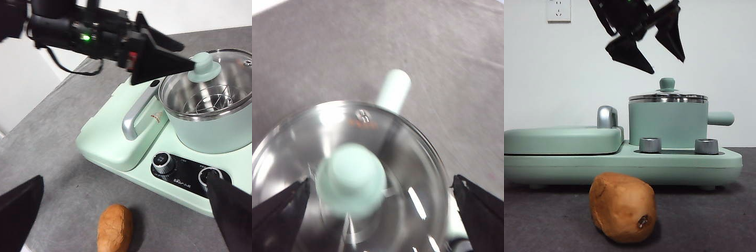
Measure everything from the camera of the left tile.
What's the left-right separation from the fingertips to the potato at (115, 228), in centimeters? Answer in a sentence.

With respect to the gripper tips, the lateral displacement of the potato at (115, 228) is 1.6cm left.

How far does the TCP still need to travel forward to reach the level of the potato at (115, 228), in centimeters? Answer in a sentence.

Looking down the gripper's axis, the fingertips are behind the potato at (115, 228) by 19.2cm.

